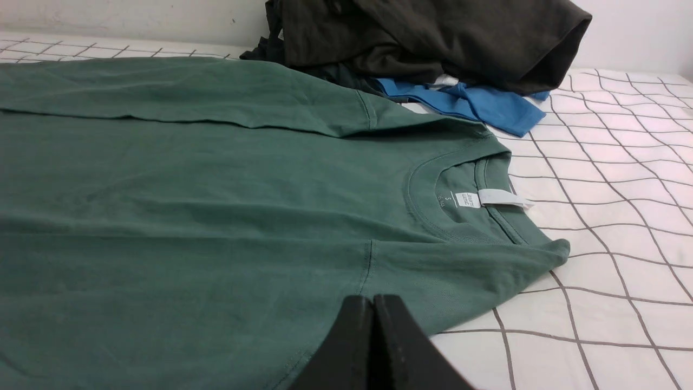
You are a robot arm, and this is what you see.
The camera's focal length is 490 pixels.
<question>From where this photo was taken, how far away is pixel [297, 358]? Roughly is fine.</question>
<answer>28 cm.</answer>
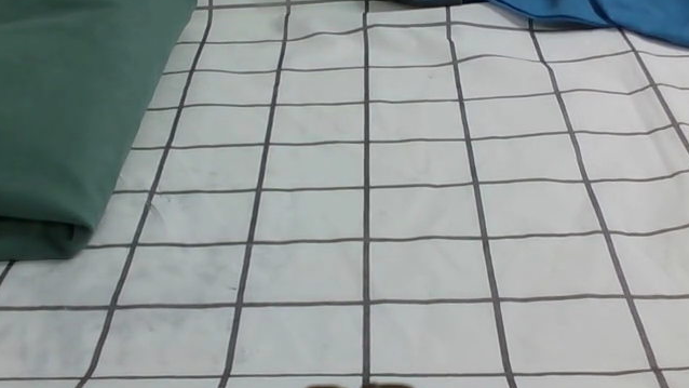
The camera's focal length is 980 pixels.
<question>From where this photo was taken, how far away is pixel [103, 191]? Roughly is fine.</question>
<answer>40 cm.</answer>
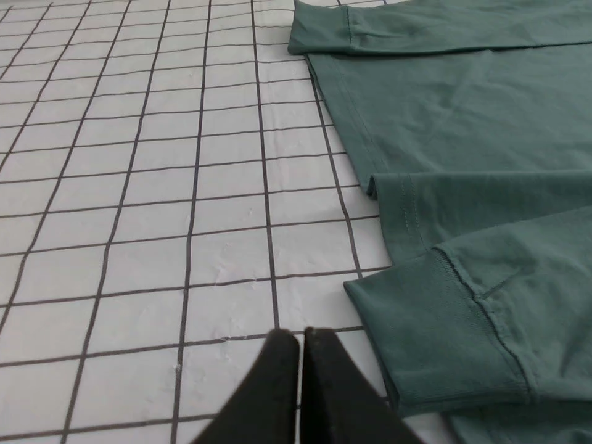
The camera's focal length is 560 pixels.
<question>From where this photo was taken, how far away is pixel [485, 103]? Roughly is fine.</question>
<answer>44 cm.</answer>
